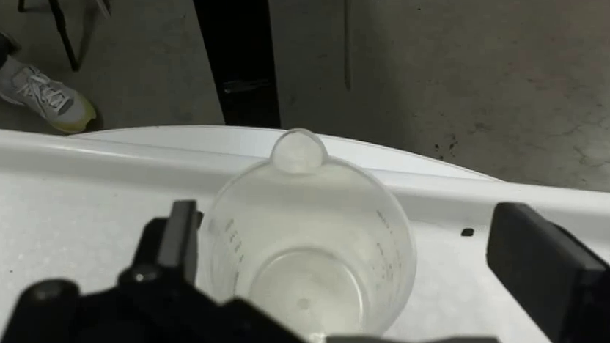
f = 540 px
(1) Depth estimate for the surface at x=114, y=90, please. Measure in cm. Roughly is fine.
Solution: 125 centimetres
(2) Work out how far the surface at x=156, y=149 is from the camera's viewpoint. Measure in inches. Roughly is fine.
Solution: 12 inches
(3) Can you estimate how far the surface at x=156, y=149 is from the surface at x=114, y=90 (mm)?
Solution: 1027 millimetres
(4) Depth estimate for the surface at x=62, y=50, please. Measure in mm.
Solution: 1314 millimetres
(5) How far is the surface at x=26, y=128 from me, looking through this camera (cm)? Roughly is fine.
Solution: 122 centimetres
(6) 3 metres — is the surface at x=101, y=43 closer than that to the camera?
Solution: yep
